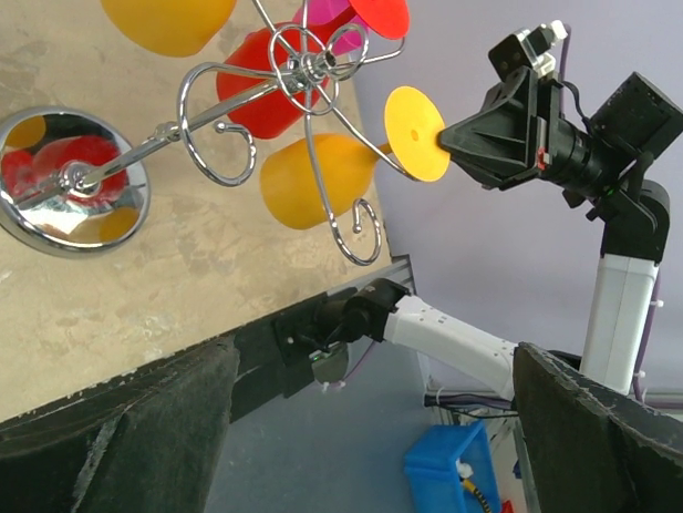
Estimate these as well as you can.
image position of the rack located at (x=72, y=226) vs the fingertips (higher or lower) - higher
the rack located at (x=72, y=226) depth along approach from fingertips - 25 centimeters
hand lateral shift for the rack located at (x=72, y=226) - left: 30 centimeters
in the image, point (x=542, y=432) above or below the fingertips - below
